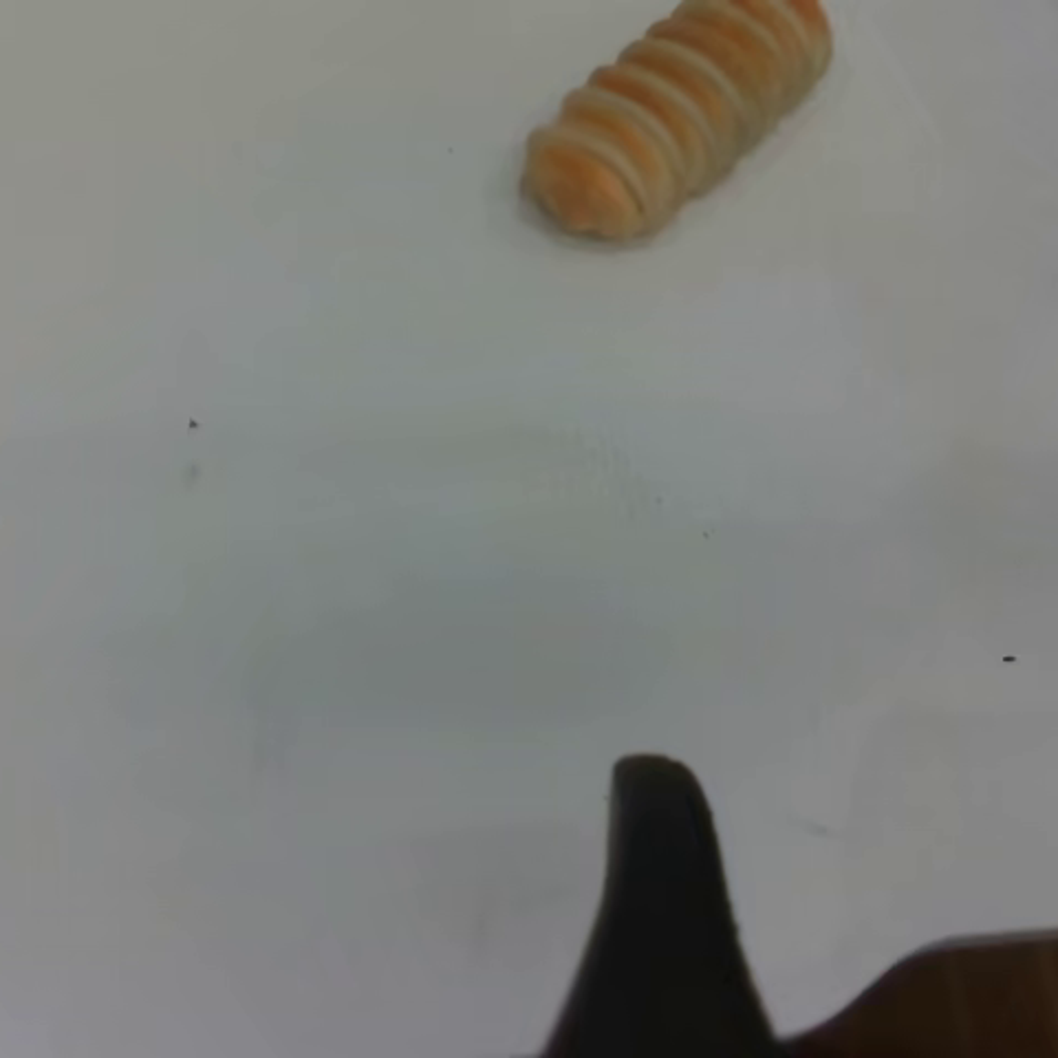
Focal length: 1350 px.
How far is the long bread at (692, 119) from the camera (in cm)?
53.5
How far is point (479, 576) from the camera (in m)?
0.47
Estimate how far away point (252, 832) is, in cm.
42.8
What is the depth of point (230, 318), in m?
0.52
